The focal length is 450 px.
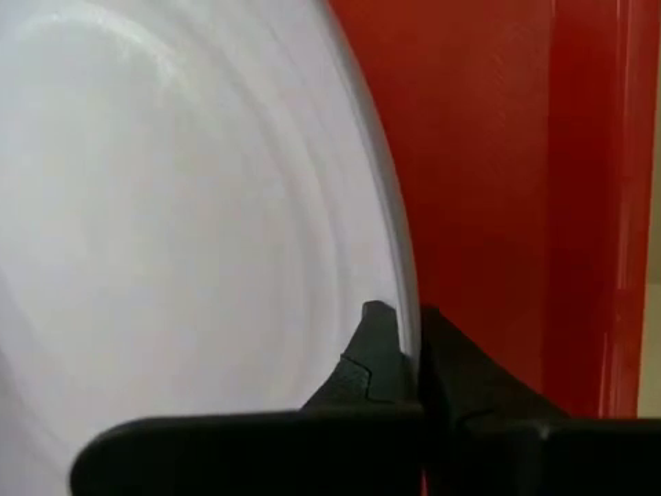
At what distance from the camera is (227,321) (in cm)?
14.2

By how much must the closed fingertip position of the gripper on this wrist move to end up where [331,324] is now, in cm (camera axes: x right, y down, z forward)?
(-2.1, 0.0, 1.2)

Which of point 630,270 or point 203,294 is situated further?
point 203,294

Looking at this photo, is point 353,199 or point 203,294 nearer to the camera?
point 353,199

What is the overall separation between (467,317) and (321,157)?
2.59 inches

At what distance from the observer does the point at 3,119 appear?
16.4 centimetres

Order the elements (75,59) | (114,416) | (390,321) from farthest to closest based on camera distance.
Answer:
(114,416) > (75,59) > (390,321)

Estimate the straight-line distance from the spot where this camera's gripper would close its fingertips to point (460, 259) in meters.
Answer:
0.033

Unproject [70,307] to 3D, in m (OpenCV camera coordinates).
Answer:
(-0.093, 0.022, 0.170)

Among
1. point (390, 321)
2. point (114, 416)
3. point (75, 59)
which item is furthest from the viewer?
point (114, 416)

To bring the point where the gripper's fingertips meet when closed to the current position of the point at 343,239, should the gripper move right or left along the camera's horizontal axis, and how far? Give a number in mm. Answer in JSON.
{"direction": "left", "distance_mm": 18}

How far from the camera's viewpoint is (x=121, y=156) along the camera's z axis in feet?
0.479

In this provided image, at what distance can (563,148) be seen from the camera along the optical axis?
4.49 inches

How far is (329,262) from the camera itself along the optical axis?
115 mm

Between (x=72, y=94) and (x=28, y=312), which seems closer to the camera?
(x=72, y=94)

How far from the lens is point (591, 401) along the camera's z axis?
0.117 m

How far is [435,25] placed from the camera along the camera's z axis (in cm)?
12.4

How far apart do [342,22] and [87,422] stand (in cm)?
16.9

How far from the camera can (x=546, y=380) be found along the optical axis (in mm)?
125

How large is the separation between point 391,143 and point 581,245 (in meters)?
0.061

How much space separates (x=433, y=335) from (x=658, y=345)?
7.9cm

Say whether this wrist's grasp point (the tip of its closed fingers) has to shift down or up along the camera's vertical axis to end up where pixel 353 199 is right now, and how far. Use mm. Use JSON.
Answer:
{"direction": "up", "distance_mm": 31}

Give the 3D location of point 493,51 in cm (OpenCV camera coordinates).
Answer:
(4.5, -5.4, 11.9)

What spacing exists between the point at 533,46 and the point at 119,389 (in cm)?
17.5

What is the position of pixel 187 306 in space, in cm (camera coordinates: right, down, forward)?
(-4.5, 1.9, 14.7)

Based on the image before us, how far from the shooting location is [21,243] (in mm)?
174

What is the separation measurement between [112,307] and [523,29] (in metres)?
0.157
